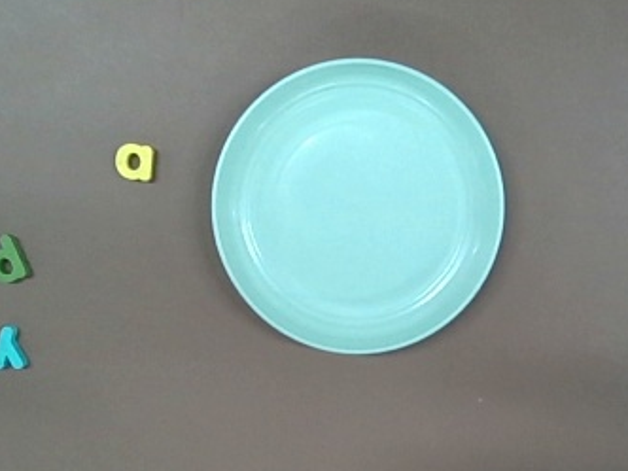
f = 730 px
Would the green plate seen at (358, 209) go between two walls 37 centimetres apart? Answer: yep
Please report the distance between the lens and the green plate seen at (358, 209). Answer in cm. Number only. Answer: 51
